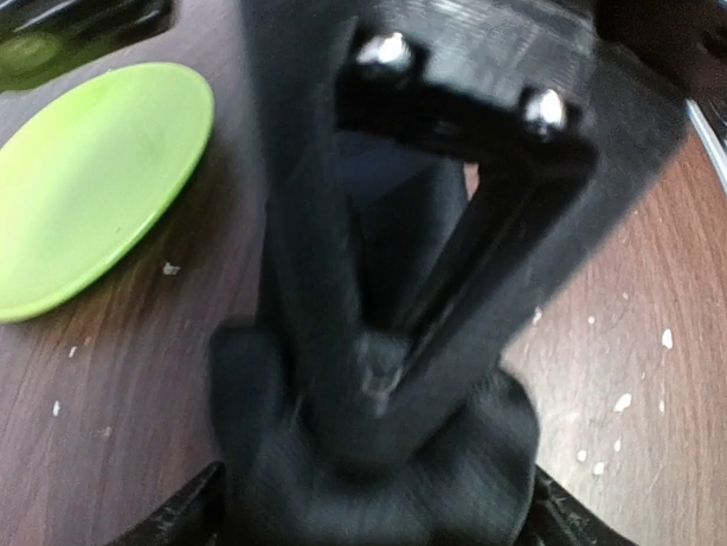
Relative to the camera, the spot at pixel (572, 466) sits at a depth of 94 millimetres.
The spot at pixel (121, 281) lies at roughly 130 millimetres from the camera.
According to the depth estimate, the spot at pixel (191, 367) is 114 millimetres from the camera.
